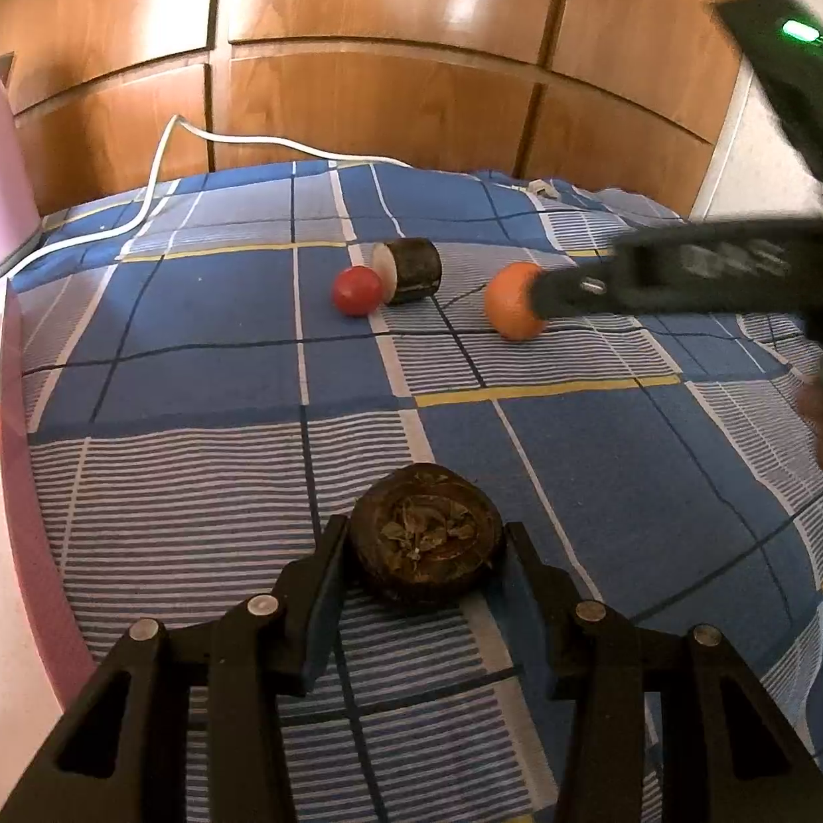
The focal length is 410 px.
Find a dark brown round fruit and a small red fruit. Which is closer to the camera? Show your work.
Dark brown round fruit: pixel (427, 535), depth ≈ 10.0 cm
Small red fruit: pixel (356, 291), depth ≈ 18.9 cm
Compare the depths: 10.0 < 18.9
Closer: dark brown round fruit
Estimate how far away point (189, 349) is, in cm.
16.5
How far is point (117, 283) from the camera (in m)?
0.192
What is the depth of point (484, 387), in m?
0.176
